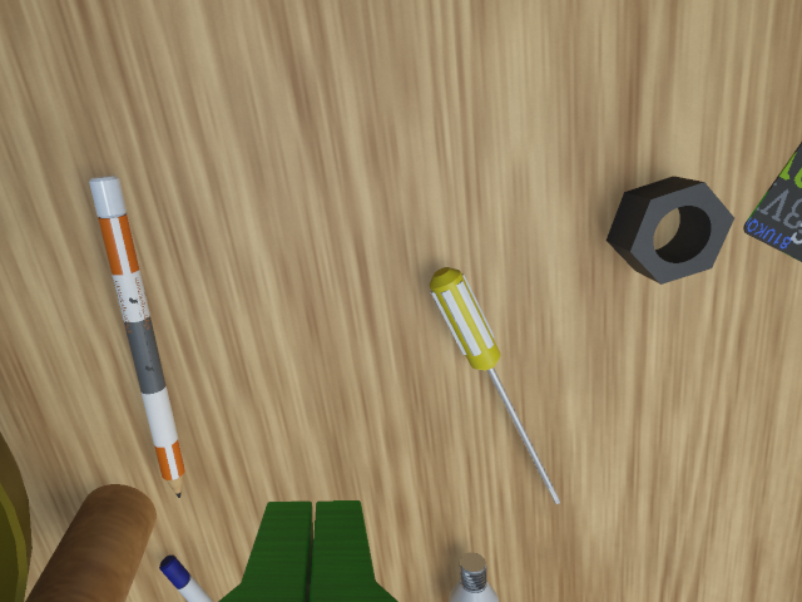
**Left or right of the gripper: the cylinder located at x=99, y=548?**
The cylinder located at x=99, y=548? left.

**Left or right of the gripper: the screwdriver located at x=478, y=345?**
The screwdriver located at x=478, y=345? right.

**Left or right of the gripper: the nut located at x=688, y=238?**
The nut located at x=688, y=238? right.

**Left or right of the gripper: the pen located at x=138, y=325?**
The pen located at x=138, y=325? left.

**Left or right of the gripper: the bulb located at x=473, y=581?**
The bulb located at x=473, y=581? right.

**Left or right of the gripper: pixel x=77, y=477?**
Pixel x=77, y=477? left.

